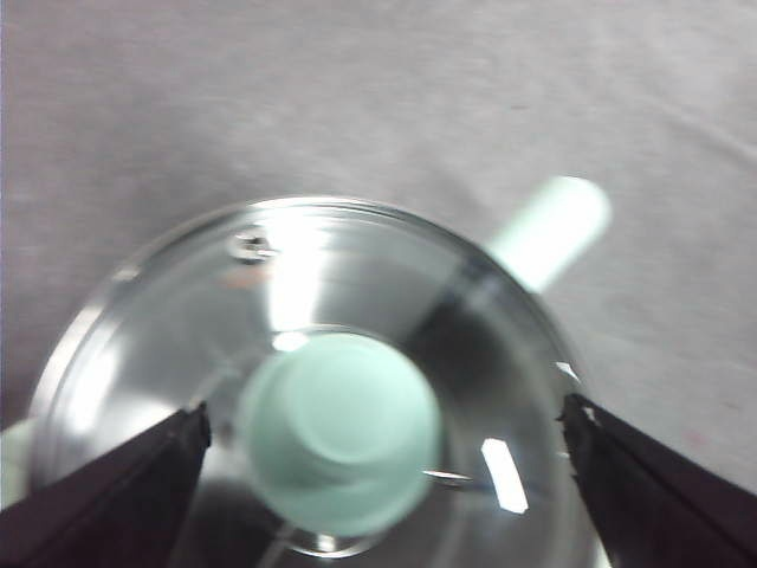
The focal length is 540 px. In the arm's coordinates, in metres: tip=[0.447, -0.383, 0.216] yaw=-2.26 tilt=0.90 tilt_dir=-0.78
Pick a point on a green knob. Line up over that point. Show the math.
Green knob: pixel (340, 430)
Spot straight below the gripper: (391, 413)
Error right in the image: about -0.011 m
Error up in the image: about -0.005 m
Image right, in the arm's axes = (cos(yaw), sin(yaw)) = (cos(-2.26), sin(-2.26)) = (-0.636, -0.772)
Image up, in the arm's axes = (-sin(yaw), cos(yaw)) = (0.772, -0.636)
Move = error right * image right + error up * image up = -0.011 * (-0.636, -0.772) + (-0.005) * (0.772, -0.636) = (0.003, 0.012) m
New position = tip + move = (0.447, -0.383) + (0.003, 0.012) = (0.450, -0.371) m
Distance to move = sqrt(0.003^2 + 0.012^2) = 0.012 m
Lined up already (within 0.02 m)? 0.012 < 0.02, so yes
